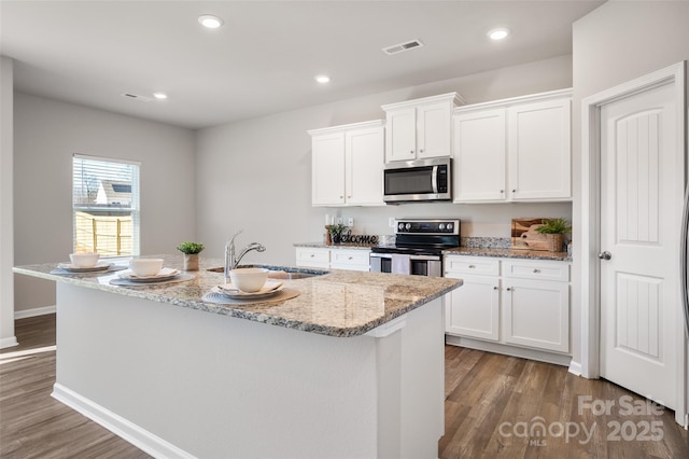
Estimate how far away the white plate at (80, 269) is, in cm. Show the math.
Endpoints: (56, 267), (111, 266)
True size ≈ 32.2 cm
Apparent size = √((111 - 56)² + (267 - 266)²) = 55 px
Focal length ≈ 390 px
Distance = focal length · true size / apparent size = 390 · 32.2 / 55 = 228.3 cm
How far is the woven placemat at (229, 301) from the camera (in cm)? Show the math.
Endpoints: (201, 298), (298, 296)
True size ≈ 36.2 cm
Apparent size = √((298 - 201)² + (298 - 296)²) = 97 px
Distance = focal length · true size / apparent size = 390 · 36.2 / 97 = 145.5 cm
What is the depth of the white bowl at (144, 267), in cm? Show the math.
Endpoints: (129, 267), (162, 267)
True size ≈ 16.4 cm
Apparent size = 162 - 129 = 33 px
Distance = focal length · true size / apparent size = 390 · 16.4 / 33 = 193.8 cm
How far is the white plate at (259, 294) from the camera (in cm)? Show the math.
Endpoints: (211, 292), (283, 288)
True size ≈ 27.3 cm
Apparent size = √((283 - 211)² + (292 - 288)²) = 72 px
Distance = focal length · true size / apparent size = 390 · 27.3 / 72 = 147.9 cm
